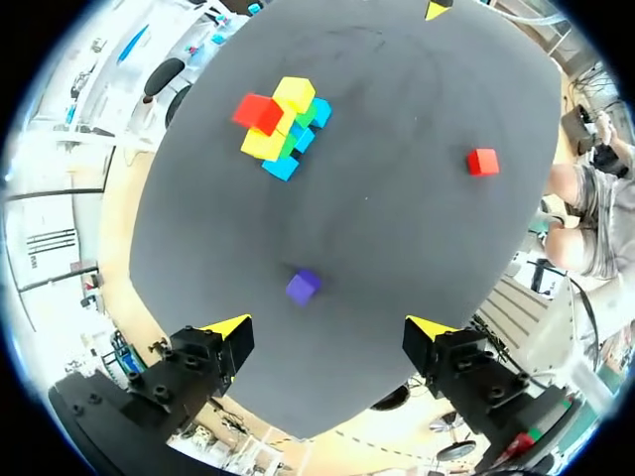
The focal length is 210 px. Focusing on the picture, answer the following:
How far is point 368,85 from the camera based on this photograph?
0.228 metres

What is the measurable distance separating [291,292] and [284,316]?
6.7 cm

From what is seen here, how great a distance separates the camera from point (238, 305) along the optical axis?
1.025 feet

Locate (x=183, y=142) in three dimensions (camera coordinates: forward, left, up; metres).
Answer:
(0.306, 0.286, 0.199)

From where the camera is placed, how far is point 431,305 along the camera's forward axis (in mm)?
244

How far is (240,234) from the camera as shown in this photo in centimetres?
29.4

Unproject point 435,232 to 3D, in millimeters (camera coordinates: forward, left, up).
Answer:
(234, -133, 12)

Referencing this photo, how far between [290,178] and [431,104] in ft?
0.731

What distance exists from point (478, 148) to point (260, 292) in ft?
1.238

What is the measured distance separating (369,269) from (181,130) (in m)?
0.445

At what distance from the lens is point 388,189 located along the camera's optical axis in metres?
0.242

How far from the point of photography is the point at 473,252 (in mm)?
225

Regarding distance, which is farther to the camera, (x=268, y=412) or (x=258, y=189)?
(x=268, y=412)

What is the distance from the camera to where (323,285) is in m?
0.273

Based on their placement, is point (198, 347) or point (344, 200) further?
point (344, 200)

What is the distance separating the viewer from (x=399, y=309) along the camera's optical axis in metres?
0.255

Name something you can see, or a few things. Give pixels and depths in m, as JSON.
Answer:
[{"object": "purple cube", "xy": [303, 287], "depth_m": 0.250}]

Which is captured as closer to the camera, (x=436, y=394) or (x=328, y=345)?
(x=436, y=394)
